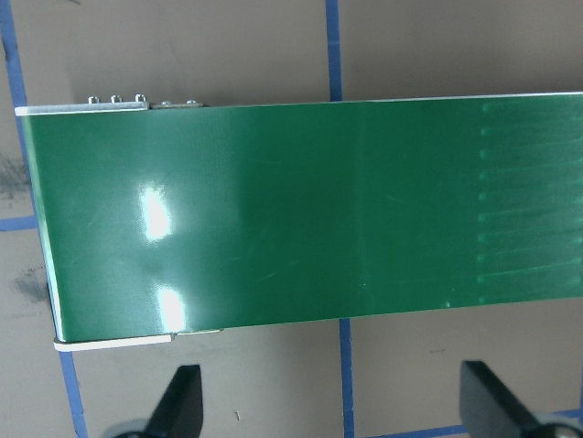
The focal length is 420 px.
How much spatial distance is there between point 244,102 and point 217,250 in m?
0.124

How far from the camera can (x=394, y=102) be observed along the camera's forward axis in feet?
0.910

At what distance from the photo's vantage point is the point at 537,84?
0.352 meters

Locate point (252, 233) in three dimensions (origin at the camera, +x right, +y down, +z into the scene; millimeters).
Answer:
(-26, 10, 285)

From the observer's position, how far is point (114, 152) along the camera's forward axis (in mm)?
267

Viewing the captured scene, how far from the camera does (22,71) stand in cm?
31.6

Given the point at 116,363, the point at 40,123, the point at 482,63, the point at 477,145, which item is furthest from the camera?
the point at 116,363

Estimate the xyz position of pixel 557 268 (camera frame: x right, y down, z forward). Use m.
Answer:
(0.195, 0.037, 0.307)

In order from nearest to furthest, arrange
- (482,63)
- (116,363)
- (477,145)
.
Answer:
(477,145) → (482,63) → (116,363)

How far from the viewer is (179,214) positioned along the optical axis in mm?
279

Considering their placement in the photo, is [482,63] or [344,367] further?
[344,367]

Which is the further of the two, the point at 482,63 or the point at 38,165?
the point at 482,63

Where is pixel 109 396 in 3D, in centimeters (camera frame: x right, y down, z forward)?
(-15.9, 15.5, 37.2)

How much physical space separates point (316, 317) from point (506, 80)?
0.251 m

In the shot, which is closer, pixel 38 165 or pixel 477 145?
pixel 38 165

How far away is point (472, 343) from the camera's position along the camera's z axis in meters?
0.393

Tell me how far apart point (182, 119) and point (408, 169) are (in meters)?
0.152

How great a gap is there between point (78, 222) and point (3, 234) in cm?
11.3

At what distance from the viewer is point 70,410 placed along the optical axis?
372 millimetres

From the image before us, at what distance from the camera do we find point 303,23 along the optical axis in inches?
12.84

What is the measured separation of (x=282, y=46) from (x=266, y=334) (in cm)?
24.1

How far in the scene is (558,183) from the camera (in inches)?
11.72

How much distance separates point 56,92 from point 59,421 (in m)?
0.279
